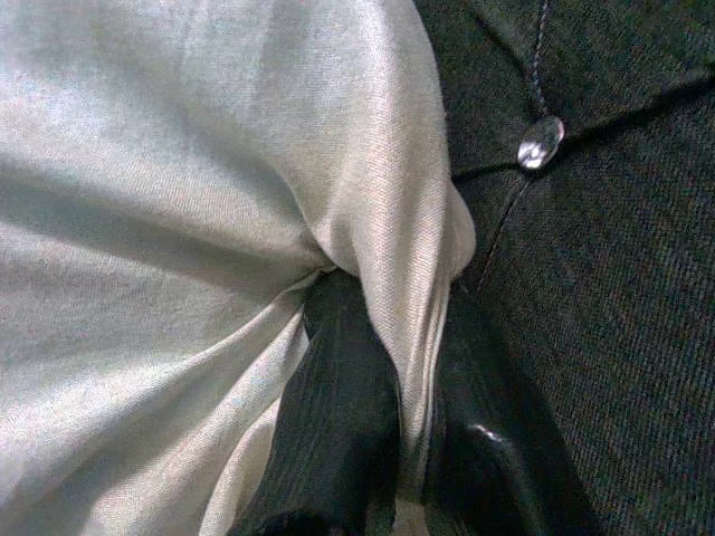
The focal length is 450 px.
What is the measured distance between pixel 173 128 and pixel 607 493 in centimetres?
9.6

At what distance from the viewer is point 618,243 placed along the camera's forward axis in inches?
3.29

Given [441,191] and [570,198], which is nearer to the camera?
[441,191]

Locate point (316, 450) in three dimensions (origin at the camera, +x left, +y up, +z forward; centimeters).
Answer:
(0.5, -2.2, 5.5)

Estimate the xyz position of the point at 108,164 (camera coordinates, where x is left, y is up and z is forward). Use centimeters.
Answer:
(4.1, 1.6, 7.4)

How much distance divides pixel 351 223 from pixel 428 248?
0.012 meters

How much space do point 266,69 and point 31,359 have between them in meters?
0.066

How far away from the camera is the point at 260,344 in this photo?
3.51 inches

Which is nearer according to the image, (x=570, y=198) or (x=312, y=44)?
(x=312, y=44)

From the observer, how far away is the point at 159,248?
3.23 inches

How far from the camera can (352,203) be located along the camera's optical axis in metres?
0.068

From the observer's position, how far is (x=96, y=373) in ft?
0.275

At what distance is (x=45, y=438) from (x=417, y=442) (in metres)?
0.066

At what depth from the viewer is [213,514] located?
0.078 m

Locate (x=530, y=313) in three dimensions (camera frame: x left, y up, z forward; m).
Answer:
(-0.036, -0.010, 0.095)

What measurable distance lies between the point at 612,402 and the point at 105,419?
0.090m

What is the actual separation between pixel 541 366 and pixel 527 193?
0.121 ft

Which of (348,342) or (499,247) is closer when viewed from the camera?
(348,342)

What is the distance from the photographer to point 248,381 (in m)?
0.086

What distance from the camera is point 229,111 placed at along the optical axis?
6.9 cm

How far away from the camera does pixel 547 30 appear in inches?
3.79
